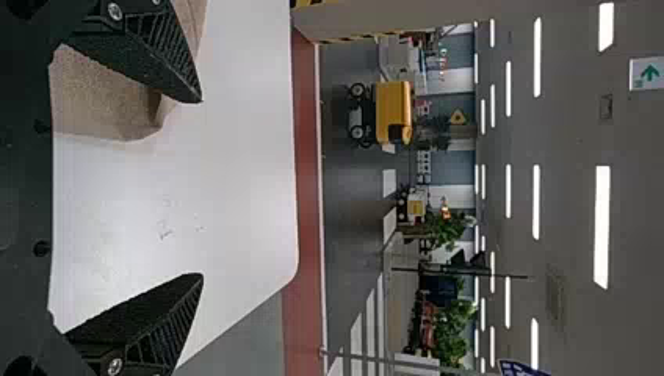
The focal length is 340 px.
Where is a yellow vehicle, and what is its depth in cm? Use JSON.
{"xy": [381, 104], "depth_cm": 410.9}
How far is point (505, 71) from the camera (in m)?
8.591
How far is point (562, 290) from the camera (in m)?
4.669
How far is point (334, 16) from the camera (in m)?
2.434
